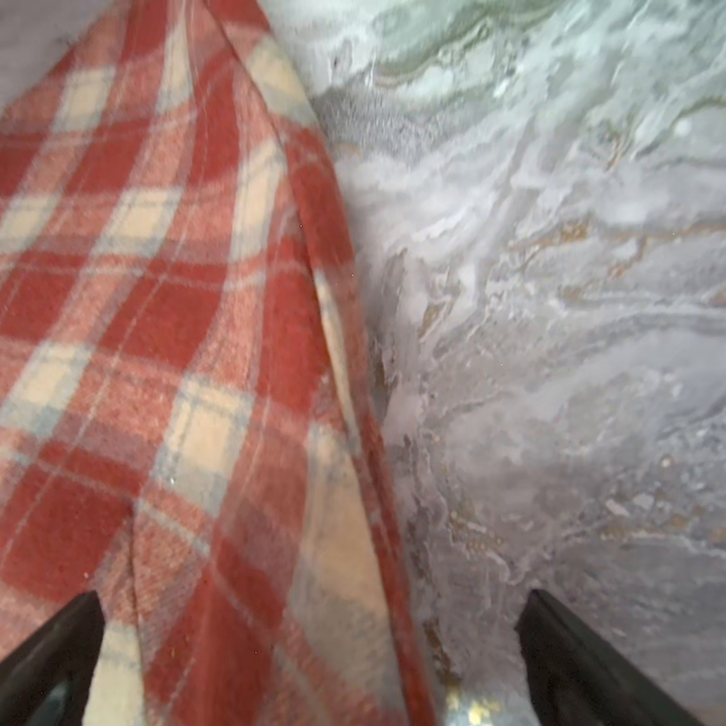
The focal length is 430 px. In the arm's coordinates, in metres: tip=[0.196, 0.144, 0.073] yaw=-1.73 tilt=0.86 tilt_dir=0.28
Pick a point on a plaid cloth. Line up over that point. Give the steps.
Plaid cloth: pixel (157, 362)
Where the gripper would land: (388, 578)
Gap right in the image ≈ -0.092 m
Gap up in the image ≈ 0.078 m
Image right, in the arm's axes = (cos(yaw), sin(yaw)) = (cos(-1.73), sin(-1.73)) = (-0.159, -0.987)
Image up, in the arm's axes = (-sin(yaw), cos(yaw)) = (0.987, -0.159)
Move = gap right * image right + gap up * image up = -0.092 * (-0.159, -0.987) + 0.078 * (0.987, -0.159) = (0.092, 0.078) m
Goal = tip + move = (0.196, 0.144) + (0.092, 0.078) = (0.288, 0.222) m
Distance to move = sqrt(0.092^2 + 0.078^2) = 0.121 m
Lined up already (within 0.02 m)? 0.121 >= 0.02, so no
